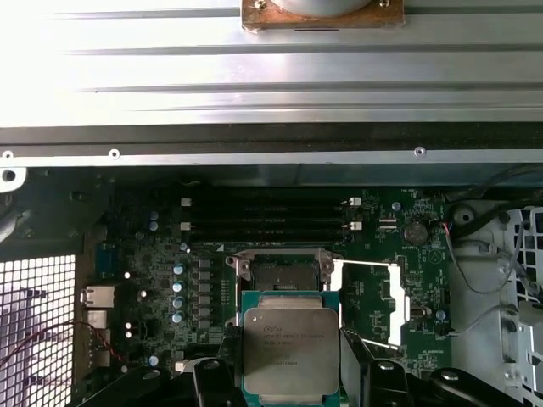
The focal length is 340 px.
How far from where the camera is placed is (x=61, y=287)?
246 millimetres

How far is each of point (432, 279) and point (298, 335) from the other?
7.53 inches

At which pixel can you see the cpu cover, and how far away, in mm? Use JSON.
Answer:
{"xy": [369, 301], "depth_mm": 290}

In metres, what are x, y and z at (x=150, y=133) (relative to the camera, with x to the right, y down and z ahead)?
(-0.055, -0.034, 0.151)

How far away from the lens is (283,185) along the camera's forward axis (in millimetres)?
294

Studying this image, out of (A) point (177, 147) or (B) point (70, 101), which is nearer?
(A) point (177, 147)

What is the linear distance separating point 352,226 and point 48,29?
35.6 cm

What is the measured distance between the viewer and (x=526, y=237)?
28.1cm

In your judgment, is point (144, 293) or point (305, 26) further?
point (305, 26)

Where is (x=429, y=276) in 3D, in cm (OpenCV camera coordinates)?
(13.8, 6.0, 29.1)

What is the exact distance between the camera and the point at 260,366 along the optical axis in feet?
0.490

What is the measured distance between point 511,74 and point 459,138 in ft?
0.836

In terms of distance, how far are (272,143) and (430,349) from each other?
24.4cm

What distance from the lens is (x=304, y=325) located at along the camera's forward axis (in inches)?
5.87

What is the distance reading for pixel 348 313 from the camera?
0.949 feet

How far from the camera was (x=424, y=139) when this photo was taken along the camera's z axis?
149mm

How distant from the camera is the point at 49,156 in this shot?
15.1cm

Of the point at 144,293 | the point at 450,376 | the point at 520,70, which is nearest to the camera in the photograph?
the point at 450,376
